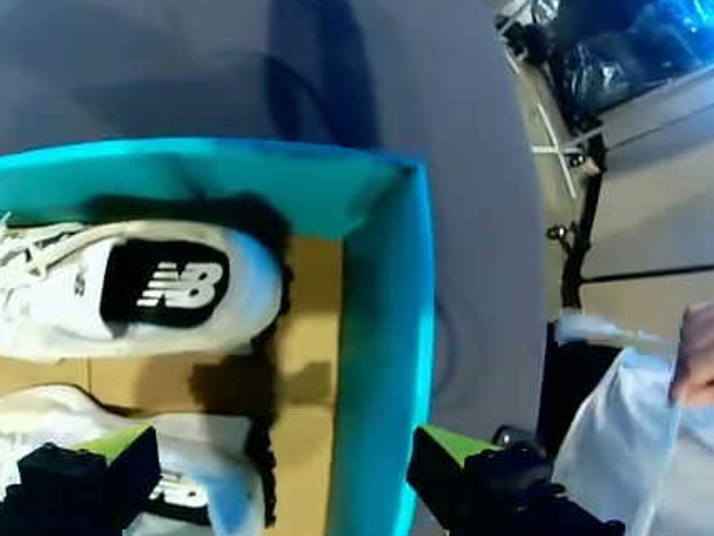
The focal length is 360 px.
the box at (399, 322) z-depth: 17.6 centimetres
shallower of the spot at pixel (434, 84) and the spot at pixel (310, 123): The spot at pixel (310, 123)
the spot at pixel (498, 295) depth (from camera): 34.0 centimetres
the spot at pixel (396, 489) camera range: 15.1 centimetres
estimated depth of the spot at pixel (108, 228): 15.4 centimetres
the spot at pixel (108, 228) to the box at (399, 322) straight line: 16.2 centimetres
